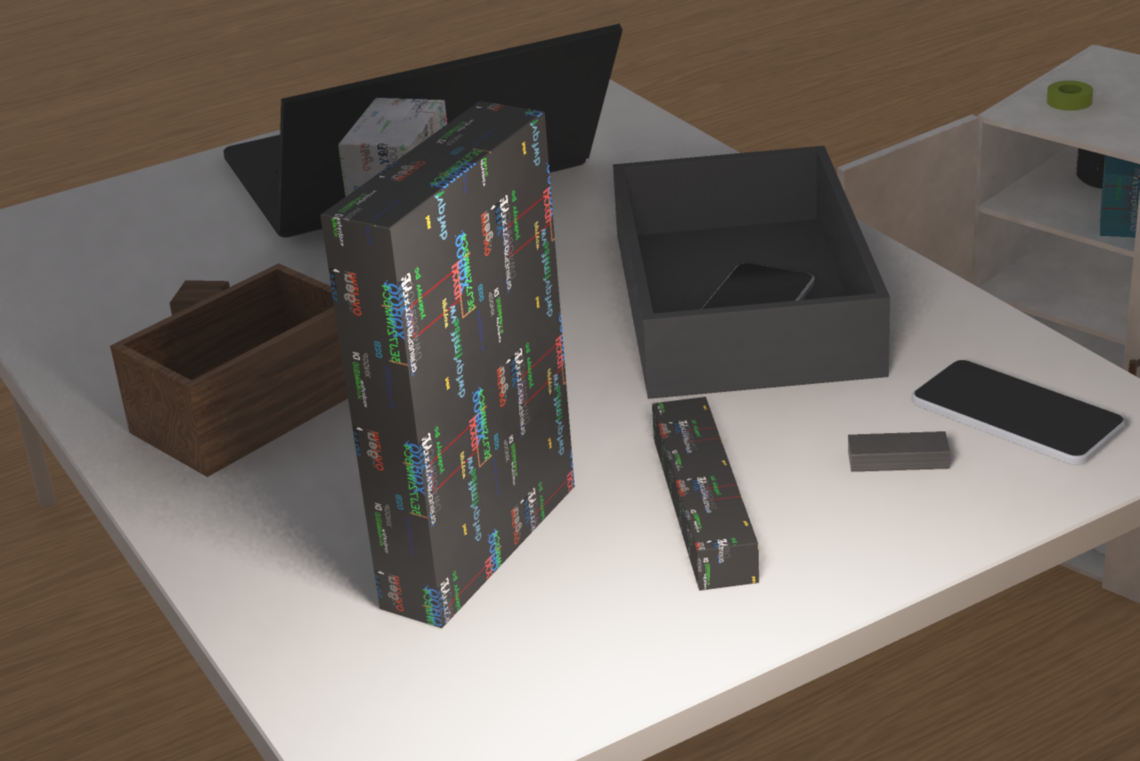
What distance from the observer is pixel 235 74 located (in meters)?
4.83

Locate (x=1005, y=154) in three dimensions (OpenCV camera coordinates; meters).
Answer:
(0.618, -0.320, 2.713)

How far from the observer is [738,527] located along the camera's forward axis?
135.2 centimetres

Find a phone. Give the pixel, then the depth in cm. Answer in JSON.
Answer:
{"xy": [1020, 412], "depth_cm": 150.6}

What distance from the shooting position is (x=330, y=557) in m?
1.42

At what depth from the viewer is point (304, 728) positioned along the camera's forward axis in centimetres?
125.5

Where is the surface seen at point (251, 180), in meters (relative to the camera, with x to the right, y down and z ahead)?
(-0.328, -0.206, 1.969)

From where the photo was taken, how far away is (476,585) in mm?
1366

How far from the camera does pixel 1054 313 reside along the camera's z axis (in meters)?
2.70

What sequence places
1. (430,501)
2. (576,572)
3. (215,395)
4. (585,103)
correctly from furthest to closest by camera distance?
1. (585,103)
2. (215,395)
3. (576,572)
4. (430,501)

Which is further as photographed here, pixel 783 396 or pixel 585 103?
pixel 585 103

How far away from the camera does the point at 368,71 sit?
478.3cm

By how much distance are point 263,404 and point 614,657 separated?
406mm

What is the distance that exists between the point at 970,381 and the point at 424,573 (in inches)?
19.79

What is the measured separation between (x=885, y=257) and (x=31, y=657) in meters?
1.65

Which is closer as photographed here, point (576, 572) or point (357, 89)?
point (576, 572)

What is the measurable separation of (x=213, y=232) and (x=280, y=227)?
0.270ft

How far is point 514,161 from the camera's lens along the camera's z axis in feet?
4.23
